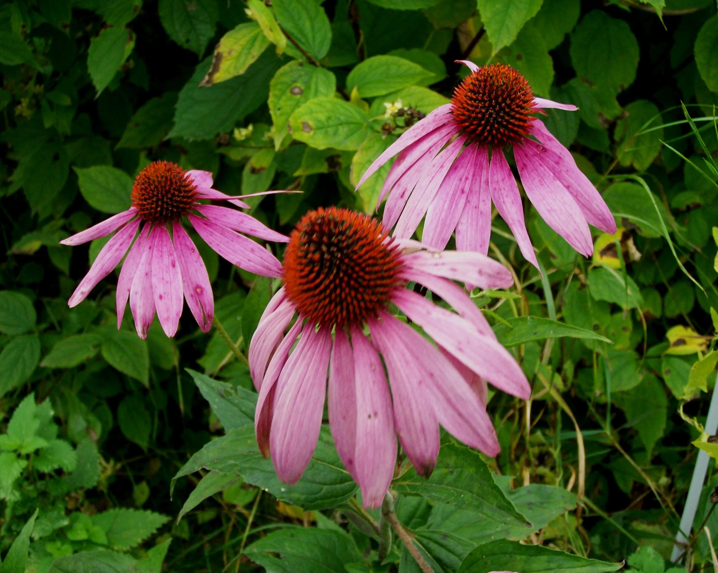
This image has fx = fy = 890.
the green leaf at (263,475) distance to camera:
29 cm
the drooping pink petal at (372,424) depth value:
24 cm
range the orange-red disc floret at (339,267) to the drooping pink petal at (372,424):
5 cm
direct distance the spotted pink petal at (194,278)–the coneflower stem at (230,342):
3 cm
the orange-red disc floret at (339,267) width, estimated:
3 cm
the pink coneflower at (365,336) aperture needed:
8 cm
